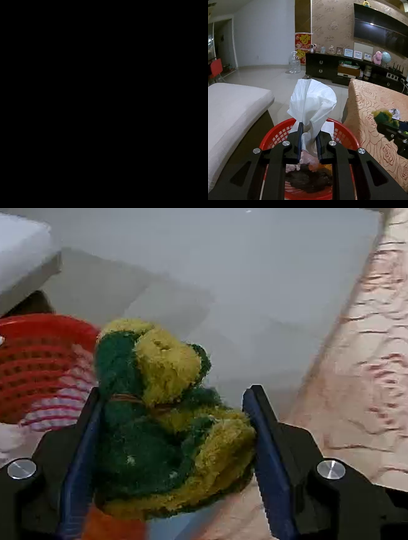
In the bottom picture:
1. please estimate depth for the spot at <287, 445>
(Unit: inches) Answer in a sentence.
The distance between the lens and the spot at <287, 445> is 3.6 inches.
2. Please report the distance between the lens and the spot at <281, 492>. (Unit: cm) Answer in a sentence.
Seen from the camera, the spot at <281, 492> lies at a depth of 8.0 centimetres.
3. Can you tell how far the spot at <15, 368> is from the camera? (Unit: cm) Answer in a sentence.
From the viewpoint of this photo, the spot at <15, 368> is 29.8 centimetres away.
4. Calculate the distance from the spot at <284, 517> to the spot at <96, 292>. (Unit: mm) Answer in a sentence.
Going straight from the spot at <284, 517> to the spot at <96, 292> covers 1070 millimetres.
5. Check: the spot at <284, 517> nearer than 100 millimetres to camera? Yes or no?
Yes.
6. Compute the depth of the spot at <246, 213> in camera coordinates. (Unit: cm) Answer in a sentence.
The depth of the spot at <246, 213> is 122.4 centimetres.
